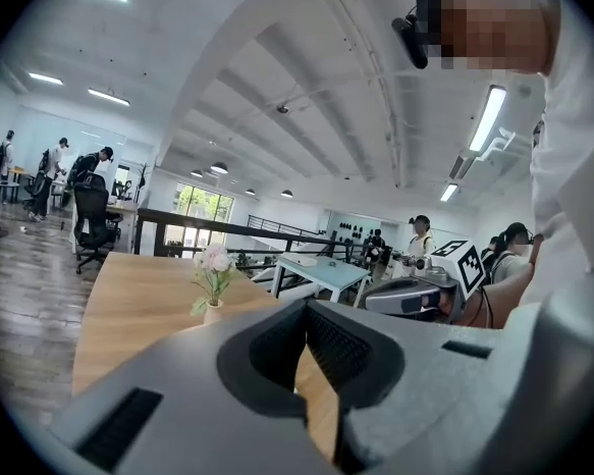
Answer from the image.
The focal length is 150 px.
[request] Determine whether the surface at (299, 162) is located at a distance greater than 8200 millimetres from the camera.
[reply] No
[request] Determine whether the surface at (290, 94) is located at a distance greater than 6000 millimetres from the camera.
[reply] No
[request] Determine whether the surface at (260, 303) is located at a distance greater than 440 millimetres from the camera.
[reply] Yes
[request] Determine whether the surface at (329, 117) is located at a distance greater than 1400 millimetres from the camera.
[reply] Yes
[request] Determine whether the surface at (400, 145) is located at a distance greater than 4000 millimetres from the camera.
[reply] No
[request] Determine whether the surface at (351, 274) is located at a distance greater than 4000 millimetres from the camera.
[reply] No
